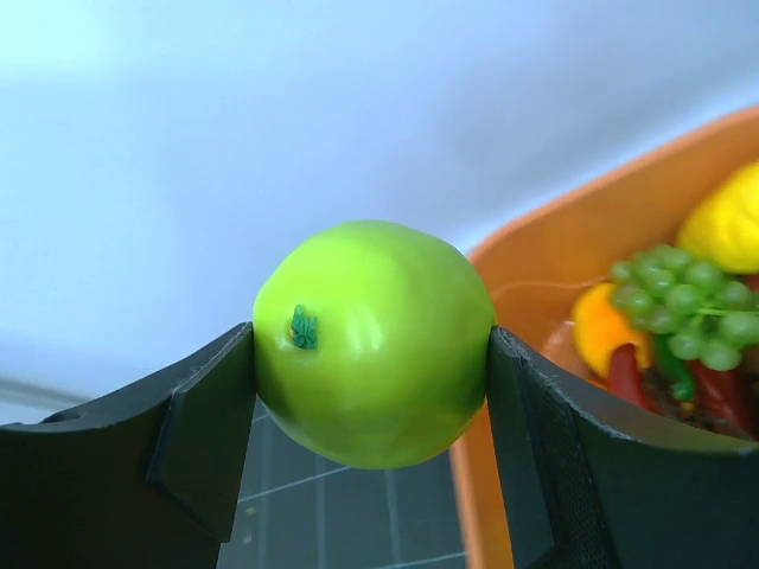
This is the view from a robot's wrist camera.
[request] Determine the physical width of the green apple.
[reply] Around 6.7 centimeters
